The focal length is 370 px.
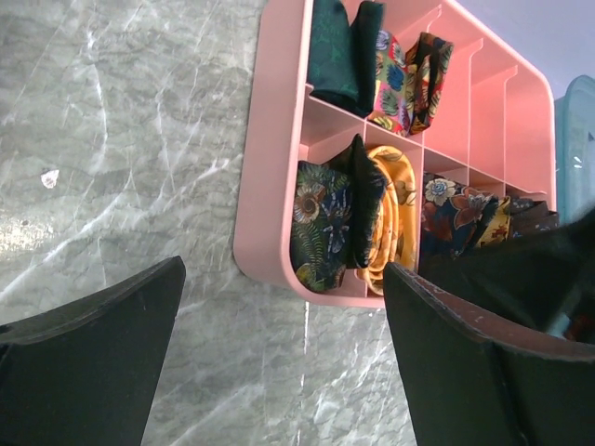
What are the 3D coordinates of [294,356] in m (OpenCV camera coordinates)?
(-0.002, 0.099, 0.275)

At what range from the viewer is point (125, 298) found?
3.95 inches

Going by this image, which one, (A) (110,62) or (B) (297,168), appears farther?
(A) (110,62)

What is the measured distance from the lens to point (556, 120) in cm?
44.4

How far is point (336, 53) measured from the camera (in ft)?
0.73

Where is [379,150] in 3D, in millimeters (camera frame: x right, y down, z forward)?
(59, -52, 256)

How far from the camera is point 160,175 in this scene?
0.755 ft

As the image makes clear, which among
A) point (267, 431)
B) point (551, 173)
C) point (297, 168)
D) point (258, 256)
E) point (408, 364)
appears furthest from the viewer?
point (551, 173)

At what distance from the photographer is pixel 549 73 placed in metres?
0.50

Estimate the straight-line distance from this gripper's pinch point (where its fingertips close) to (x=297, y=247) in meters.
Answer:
0.04

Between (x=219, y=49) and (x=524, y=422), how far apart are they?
271 mm

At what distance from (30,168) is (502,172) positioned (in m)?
0.36

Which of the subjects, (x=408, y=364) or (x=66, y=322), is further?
(x=408, y=364)

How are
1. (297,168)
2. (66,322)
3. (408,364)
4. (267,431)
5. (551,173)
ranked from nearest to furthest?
(66,322)
(408,364)
(297,168)
(267,431)
(551,173)

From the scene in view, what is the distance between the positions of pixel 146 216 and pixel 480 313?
0.19 m

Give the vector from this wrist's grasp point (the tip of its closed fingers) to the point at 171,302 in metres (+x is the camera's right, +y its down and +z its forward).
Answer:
(-0.041, 0.011, -0.012)

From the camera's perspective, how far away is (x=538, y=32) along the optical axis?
45.2 cm

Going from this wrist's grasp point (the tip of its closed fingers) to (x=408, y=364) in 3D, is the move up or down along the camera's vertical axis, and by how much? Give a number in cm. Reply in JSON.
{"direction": "down", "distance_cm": 2.7}

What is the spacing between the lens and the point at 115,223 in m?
0.21

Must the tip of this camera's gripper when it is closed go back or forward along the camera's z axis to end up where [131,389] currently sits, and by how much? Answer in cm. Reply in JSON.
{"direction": "back", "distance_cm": 4.5}

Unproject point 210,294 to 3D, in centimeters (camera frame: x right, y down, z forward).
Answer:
(-5.7, 4.6, 24.3)

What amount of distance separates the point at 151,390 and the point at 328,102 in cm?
18.4

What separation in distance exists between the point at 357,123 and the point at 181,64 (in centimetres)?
12.4

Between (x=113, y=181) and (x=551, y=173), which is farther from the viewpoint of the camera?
(x=551, y=173)

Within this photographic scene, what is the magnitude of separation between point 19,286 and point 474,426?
0.21 meters

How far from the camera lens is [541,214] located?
0.33 m

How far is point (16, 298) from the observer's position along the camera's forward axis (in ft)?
0.61
